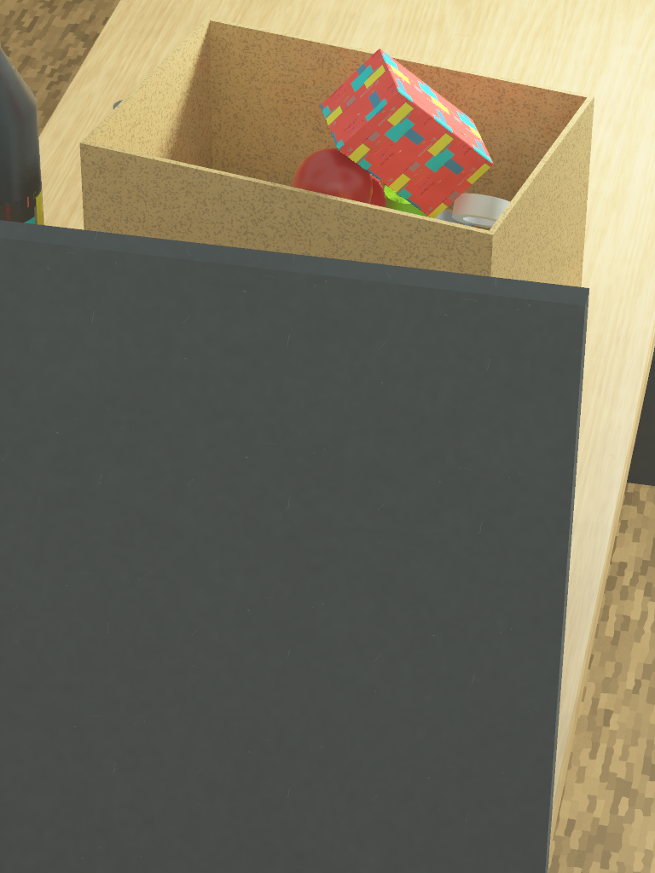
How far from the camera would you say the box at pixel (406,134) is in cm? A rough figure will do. approximately 243 cm
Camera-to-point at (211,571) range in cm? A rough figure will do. approximately 184 cm
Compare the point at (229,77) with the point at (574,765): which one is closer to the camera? the point at (229,77)
